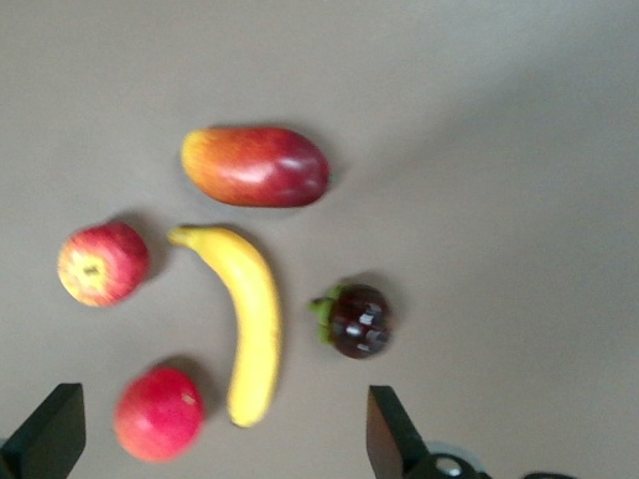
Check this for me: is the apple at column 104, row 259 narrower than 0.1 m? Yes or no? Yes
Should the apple be moved right or left so that it lands in the horizontal middle of the photo? right
For the apple, the stationary target, which direction must the banana be moved horizontally in the image? left
